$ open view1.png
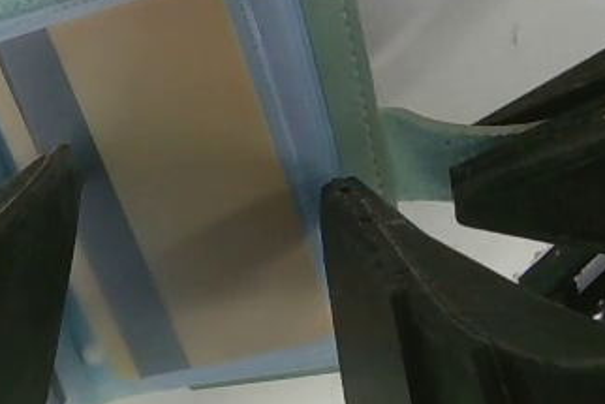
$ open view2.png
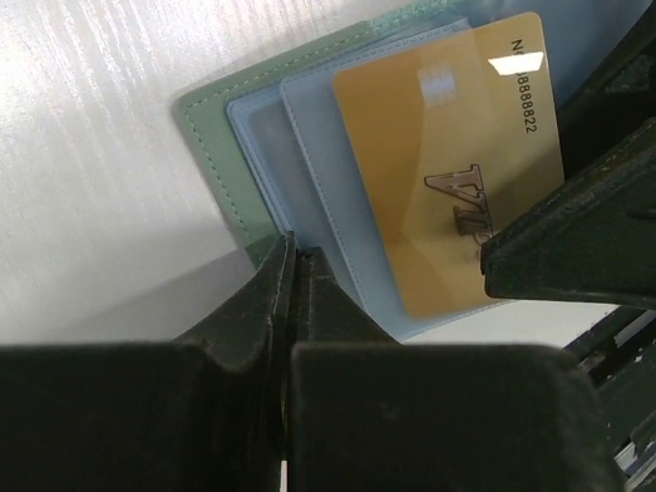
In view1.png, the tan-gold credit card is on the left.
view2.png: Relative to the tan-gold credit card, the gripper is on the left.
